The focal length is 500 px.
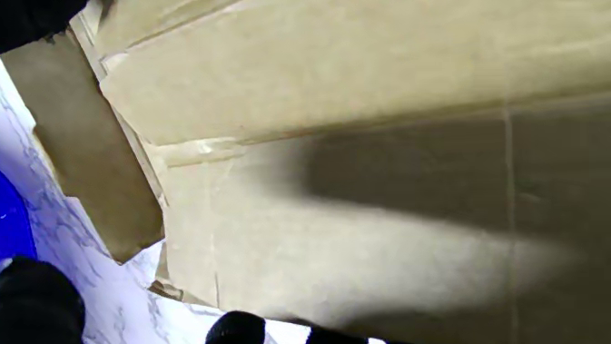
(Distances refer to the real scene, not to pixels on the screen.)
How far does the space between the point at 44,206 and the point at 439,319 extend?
24.4 centimetres

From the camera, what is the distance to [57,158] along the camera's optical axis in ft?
0.550

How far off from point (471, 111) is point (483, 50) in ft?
0.036

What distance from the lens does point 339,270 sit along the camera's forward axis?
0.377 ft

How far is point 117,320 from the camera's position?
29.7cm

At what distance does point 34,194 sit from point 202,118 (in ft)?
0.613

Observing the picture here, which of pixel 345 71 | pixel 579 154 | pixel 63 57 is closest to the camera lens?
pixel 579 154

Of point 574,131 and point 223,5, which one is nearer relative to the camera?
point 574,131

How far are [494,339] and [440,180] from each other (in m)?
0.033

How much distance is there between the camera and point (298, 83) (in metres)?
0.115

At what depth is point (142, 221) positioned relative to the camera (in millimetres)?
180

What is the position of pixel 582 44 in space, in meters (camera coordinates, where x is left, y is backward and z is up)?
(-0.044, -0.086, 0.020)

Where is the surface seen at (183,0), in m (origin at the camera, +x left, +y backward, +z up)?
(0.030, -0.121, 0.041)

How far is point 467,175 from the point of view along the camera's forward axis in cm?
9.7

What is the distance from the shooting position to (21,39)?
14.7cm

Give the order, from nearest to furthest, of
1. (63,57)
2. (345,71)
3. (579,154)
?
1. (579,154)
2. (345,71)
3. (63,57)

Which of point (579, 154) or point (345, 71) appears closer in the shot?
point (579, 154)

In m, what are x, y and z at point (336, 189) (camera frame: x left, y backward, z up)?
(-0.007, -0.114, -0.004)

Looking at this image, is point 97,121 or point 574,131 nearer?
point 574,131

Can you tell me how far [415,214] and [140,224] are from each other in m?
0.114

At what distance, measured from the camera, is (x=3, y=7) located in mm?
141

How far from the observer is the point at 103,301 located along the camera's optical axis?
294 millimetres
